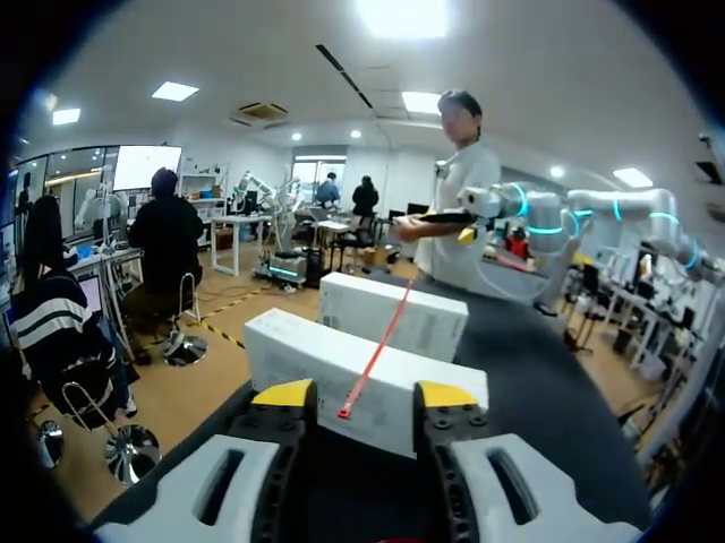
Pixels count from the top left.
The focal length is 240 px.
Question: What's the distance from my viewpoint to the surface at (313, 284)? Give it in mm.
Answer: 2838 mm

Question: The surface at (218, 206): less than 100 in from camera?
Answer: no

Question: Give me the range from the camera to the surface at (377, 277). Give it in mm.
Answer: 890 mm

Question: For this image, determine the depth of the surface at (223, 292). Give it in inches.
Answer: 90.7 in

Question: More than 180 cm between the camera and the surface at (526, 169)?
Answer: yes

